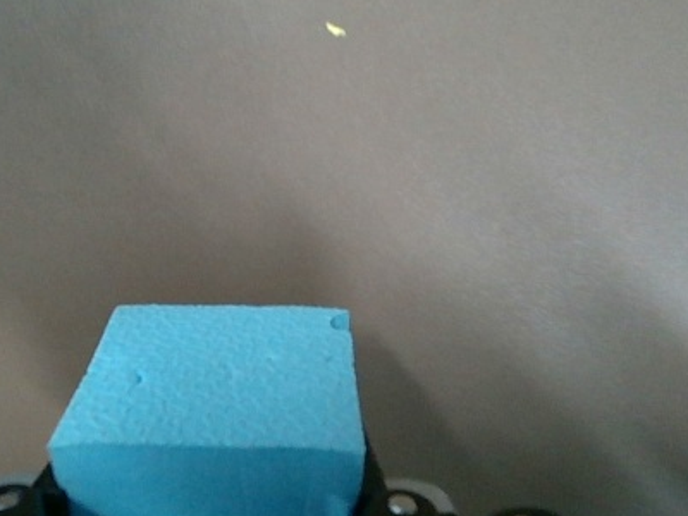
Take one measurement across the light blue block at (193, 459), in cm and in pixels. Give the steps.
True size ≈ 5.6 cm
Opposite edges: (52, 456), (361, 463)
Size in pixels = √((361 - 52)² + (463 - 456)²) = 309 px
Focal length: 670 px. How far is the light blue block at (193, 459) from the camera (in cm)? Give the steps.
Depth = focal length · true size / size in pixels = 670 · 5.6 / 309 = 12.1 cm
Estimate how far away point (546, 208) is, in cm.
19.6
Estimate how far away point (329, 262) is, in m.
0.20
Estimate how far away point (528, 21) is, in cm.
18.8
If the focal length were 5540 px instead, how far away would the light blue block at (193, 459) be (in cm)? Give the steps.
Depth = focal length · true size / size in pixels = 5540 · 5.6 / 309 = 100.4 cm
